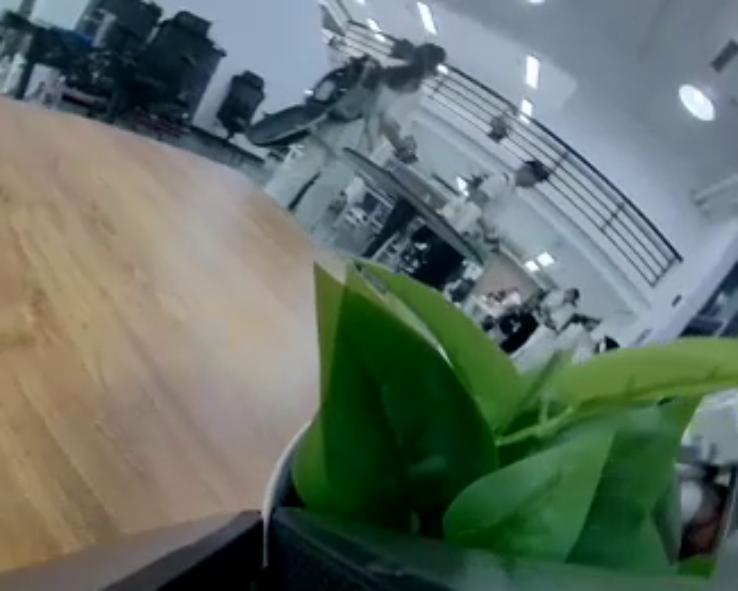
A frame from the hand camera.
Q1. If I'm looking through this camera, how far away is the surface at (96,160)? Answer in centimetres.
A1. roughly 37 cm

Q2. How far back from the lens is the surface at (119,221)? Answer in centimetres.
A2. roughly 29 cm

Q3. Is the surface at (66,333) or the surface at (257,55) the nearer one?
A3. the surface at (66,333)

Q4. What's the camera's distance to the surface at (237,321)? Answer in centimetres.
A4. roughly 30 cm

